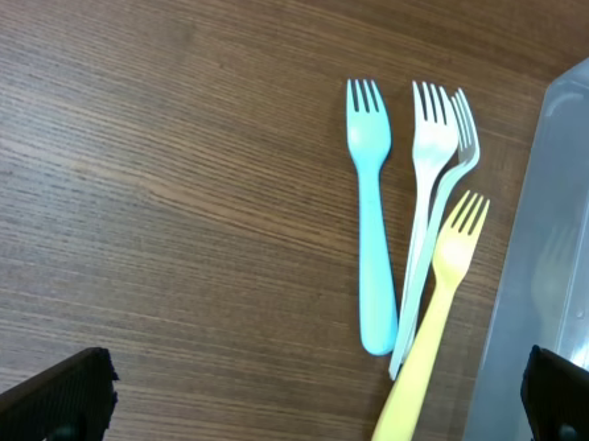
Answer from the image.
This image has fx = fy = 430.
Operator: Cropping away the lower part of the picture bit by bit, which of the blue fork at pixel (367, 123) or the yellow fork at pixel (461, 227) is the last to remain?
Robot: The blue fork
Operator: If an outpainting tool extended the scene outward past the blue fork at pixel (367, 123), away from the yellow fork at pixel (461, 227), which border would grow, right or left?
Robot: Left
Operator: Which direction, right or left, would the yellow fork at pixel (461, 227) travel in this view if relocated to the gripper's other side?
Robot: Left
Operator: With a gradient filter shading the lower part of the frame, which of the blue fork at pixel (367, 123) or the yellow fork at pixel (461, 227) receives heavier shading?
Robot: The yellow fork
